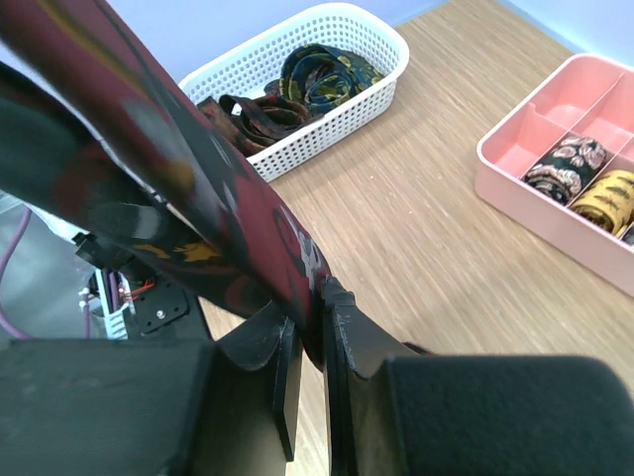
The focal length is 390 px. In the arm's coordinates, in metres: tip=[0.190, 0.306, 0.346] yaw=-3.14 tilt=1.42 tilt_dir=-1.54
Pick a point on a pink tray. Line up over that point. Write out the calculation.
Pink tray: pixel (535, 213)
Spot straight below the gripper: (311, 284)
Gap right in the picture ≈ 0.214 m
Gap up in the picture ≈ 0.198 m
Picture right, in the arm's axes = (cos(yaw), sin(yaw)) = (cos(-3.14), sin(-3.14)) = (-1.000, -0.002)
Picture up, in the arm's axes = (-sin(yaw), cos(yaw)) = (0.002, -1.000)
Move = gap right · picture right + gap up · picture up = 0.214 · (-1.000, -0.002) + 0.198 · (0.002, -1.000) = (-0.214, -0.198) m
Goal = tip + move = (0.190, 0.306) + (-0.214, -0.198) = (-0.024, 0.108) m
Distance to move = √((-0.214)² + (-0.198)²) = 0.292 m
Already lined up (within 0.02 m)? 0.292 ≥ 0.02, so no
